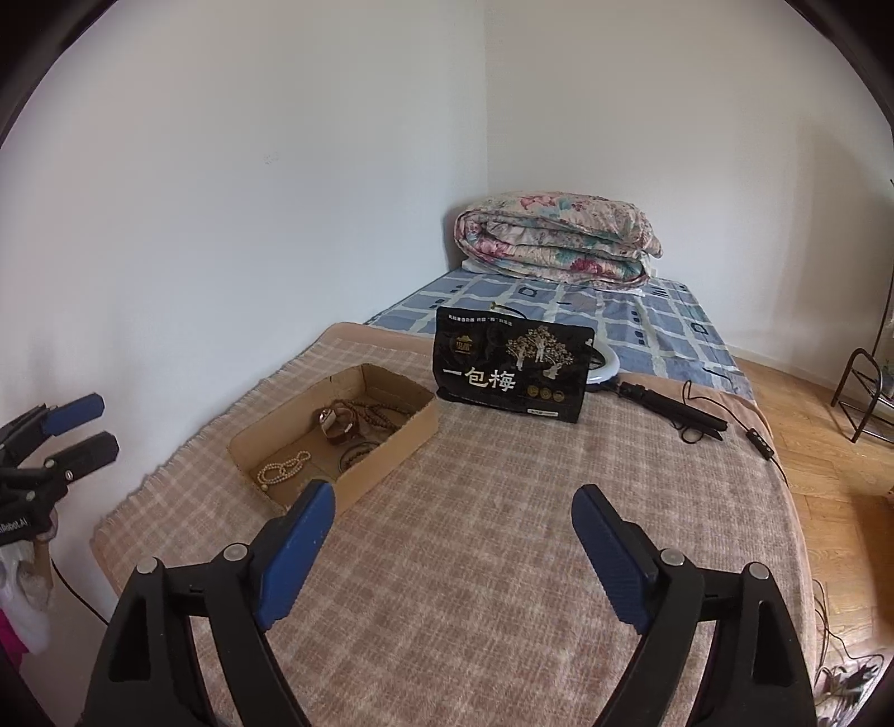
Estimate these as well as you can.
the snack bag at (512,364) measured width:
0.143 meters
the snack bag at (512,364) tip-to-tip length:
0.234 meters
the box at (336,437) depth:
0.459 meters
